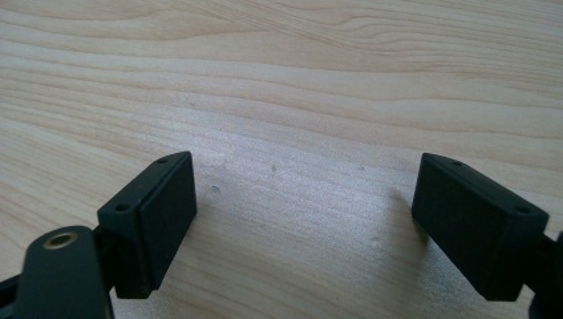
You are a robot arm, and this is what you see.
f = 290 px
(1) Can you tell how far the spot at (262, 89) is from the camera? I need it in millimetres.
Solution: 125 millimeters
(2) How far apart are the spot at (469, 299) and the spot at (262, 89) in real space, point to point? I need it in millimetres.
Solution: 105 millimeters
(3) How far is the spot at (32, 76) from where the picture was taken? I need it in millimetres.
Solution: 129 millimeters
